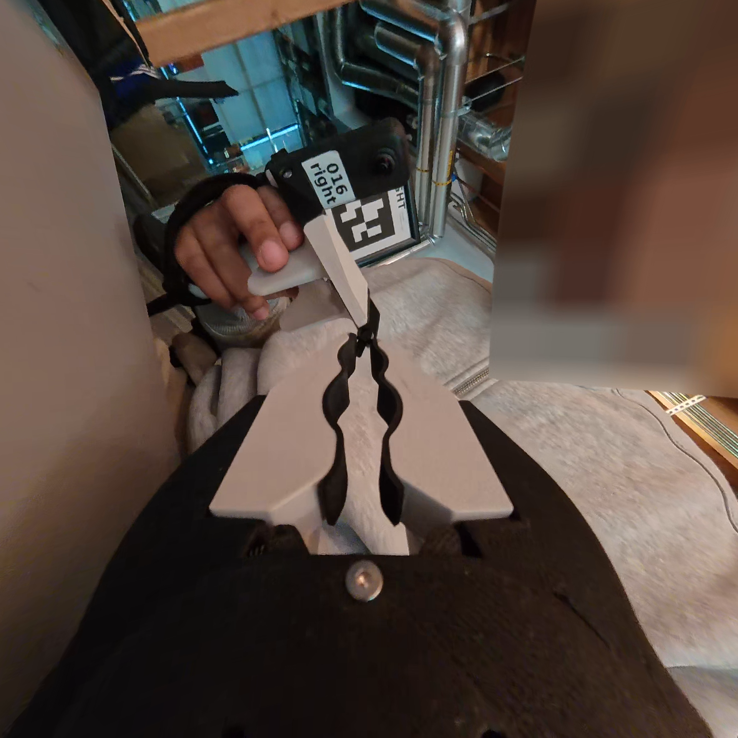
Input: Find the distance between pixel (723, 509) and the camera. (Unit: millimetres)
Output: 231 mm.
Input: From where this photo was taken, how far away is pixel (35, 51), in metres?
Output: 0.255 m.
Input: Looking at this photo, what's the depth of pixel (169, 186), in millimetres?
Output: 3678 mm.
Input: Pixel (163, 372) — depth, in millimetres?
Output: 220 mm.
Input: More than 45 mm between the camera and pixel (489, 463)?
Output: Yes.
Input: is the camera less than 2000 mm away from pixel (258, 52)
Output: No.
